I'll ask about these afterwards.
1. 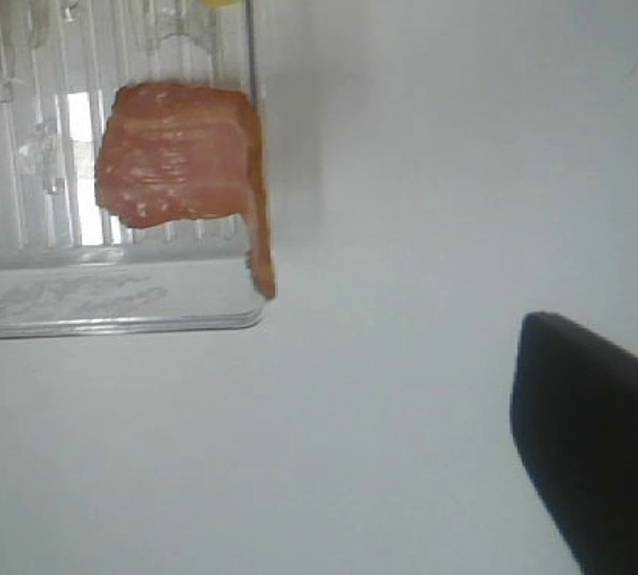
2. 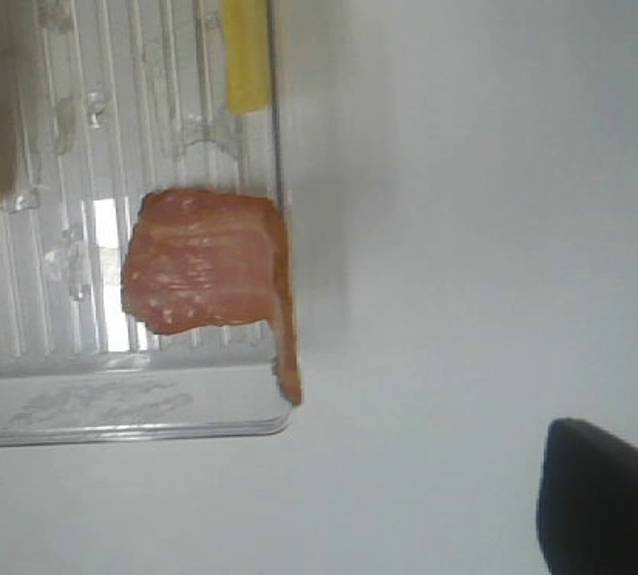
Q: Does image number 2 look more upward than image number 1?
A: Yes
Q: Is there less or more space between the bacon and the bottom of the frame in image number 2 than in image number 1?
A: Less
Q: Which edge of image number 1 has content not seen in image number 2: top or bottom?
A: Bottom
